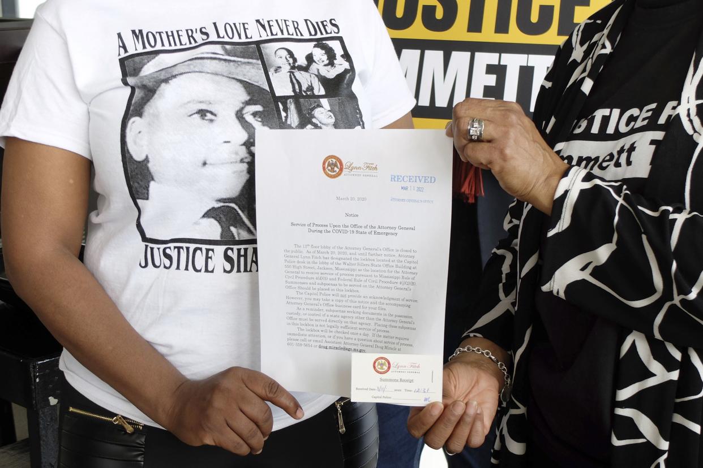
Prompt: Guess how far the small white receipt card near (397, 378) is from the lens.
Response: approximately 0.958m

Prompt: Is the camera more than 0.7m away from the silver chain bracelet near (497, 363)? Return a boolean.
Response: true

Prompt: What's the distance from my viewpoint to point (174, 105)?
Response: approximately 1.035m

